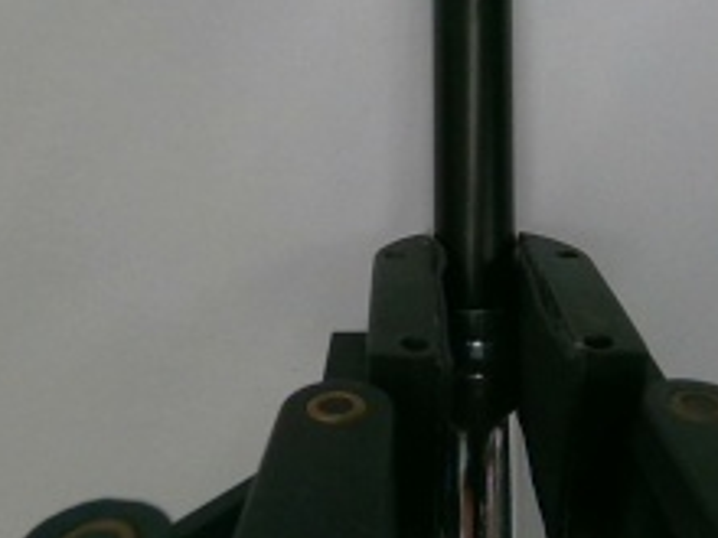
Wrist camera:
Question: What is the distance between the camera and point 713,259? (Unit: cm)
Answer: roughly 10.7 centimeters

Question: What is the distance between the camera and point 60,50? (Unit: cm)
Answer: roughly 11.7 centimeters

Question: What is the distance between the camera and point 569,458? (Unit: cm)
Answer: roughly 7.3 centimeters

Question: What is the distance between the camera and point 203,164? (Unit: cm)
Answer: roughly 11.5 centimeters

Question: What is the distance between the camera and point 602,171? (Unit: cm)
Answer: roughly 10.8 centimeters

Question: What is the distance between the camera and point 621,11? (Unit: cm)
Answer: roughly 10.8 centimeters

